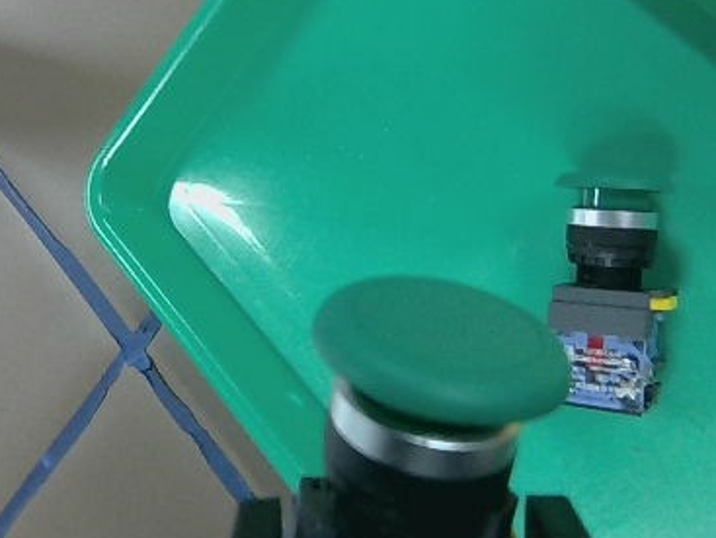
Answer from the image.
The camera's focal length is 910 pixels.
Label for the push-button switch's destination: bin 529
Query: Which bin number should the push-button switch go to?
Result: Bin 529
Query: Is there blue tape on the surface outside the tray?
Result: Yes, strips of blue tape cross on the surface beside the tray.
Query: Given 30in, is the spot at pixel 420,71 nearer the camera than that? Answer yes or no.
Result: Yes.
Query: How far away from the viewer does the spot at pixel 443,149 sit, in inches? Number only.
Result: 14.0
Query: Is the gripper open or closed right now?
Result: Closed around a button
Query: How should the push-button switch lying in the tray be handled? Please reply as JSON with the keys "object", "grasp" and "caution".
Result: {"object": "push-button switch lying in the tray", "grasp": "hold it gently around the black body below the metal ring", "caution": "avoid pressing the cap or squeezing the contact block too hard"}
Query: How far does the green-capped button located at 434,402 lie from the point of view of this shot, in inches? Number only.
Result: 5.1
